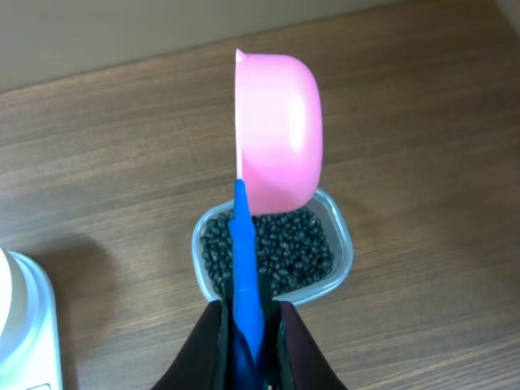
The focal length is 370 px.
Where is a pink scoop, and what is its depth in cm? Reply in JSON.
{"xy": [275, 91], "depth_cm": 13.6}
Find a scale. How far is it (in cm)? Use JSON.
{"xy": [26, 371], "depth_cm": 38.1}
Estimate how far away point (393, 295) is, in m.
0.431
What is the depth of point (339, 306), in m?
0.427
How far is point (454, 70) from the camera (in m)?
0.559
